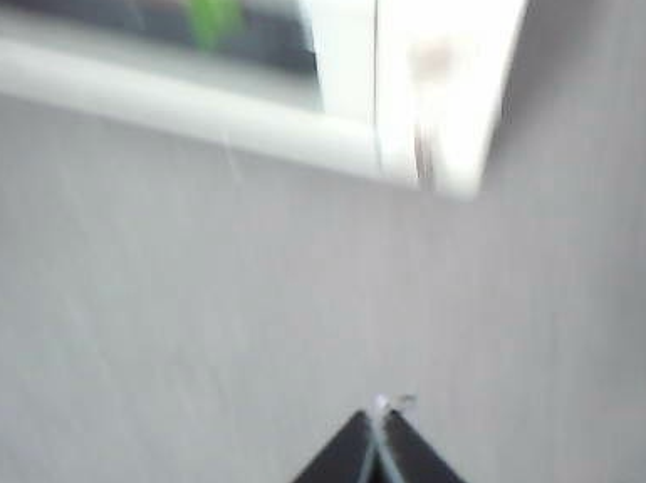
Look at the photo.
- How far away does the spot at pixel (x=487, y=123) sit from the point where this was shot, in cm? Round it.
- That's 42 centimetres.
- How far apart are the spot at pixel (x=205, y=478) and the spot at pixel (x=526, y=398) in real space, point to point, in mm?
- Close to 198 millimetres.
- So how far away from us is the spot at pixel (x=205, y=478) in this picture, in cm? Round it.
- Depth: 44 centimetres.
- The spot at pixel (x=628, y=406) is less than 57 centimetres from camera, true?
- yes
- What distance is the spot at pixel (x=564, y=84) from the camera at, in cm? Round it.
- Approximately 53 centimetres.
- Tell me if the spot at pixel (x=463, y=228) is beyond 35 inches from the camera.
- no
